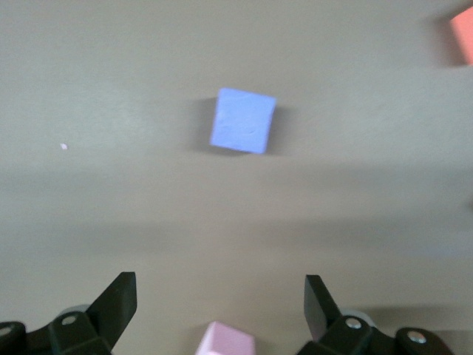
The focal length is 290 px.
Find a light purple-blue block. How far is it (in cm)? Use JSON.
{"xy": [244, 112], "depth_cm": 30.1}
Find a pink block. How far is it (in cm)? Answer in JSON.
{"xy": [222, 339], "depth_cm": 37.0}
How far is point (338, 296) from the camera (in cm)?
39.3
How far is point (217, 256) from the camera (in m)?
0.38
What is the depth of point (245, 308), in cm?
39.5
